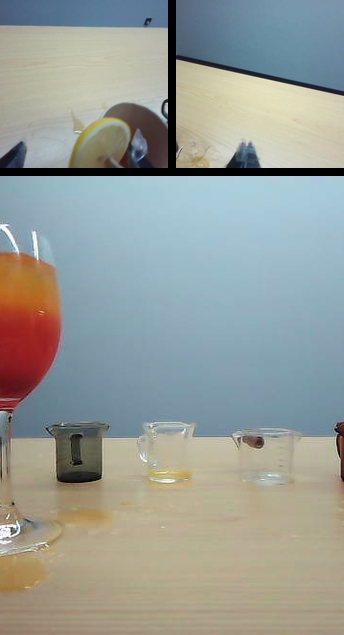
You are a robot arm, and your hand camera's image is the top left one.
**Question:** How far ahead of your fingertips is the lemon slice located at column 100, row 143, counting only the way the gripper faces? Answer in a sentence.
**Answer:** It's 16 mm.

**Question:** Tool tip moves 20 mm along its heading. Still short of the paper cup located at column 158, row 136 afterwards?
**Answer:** Yep

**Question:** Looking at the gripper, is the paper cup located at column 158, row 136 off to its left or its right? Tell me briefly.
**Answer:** Looks like right.

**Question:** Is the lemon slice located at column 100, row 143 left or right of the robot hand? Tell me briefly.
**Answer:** The lemon slice located at column 100, row 143? right.

